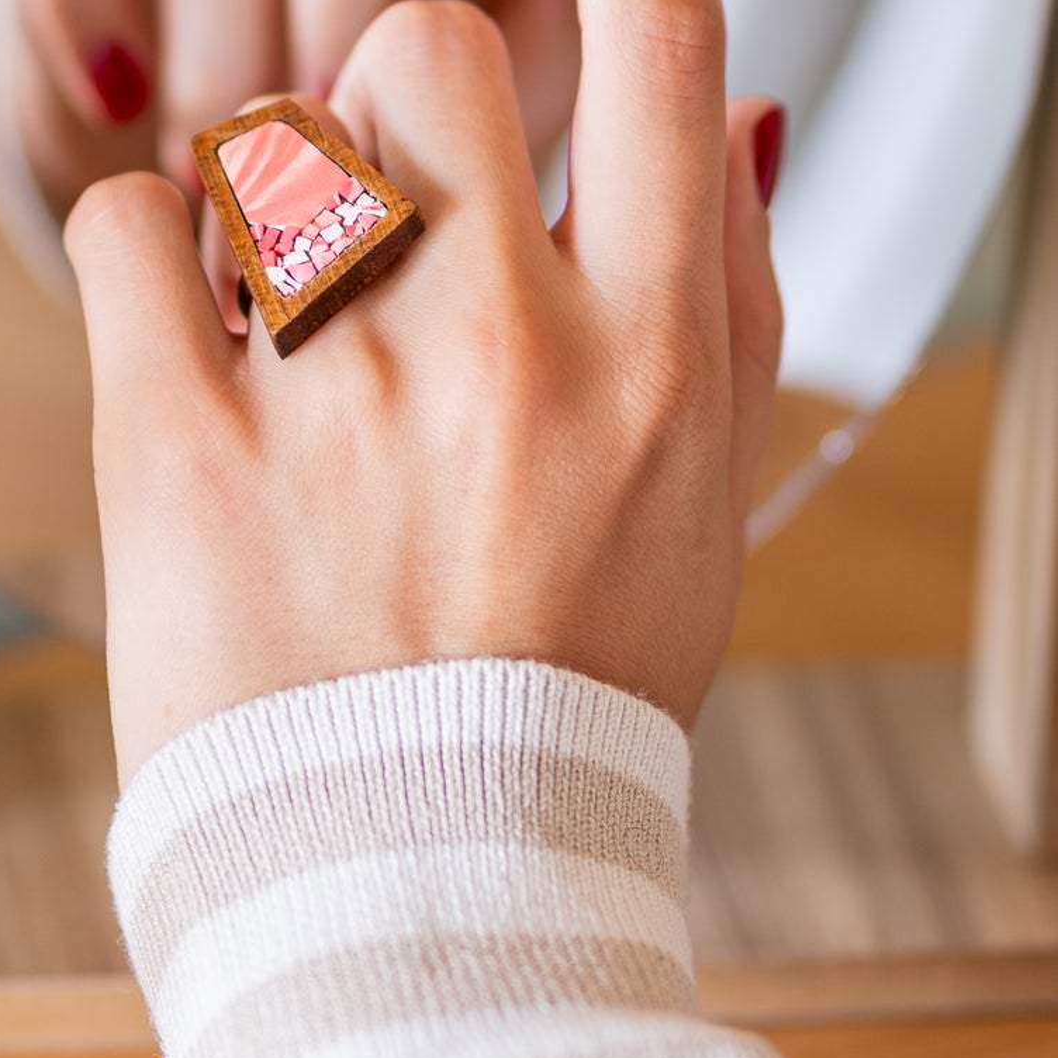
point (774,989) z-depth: 0.670 m
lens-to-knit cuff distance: 0.503 m
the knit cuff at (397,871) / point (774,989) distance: 0.193 m
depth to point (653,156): 0.546 m
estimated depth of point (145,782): 0.526 m
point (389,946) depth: 0.496 m
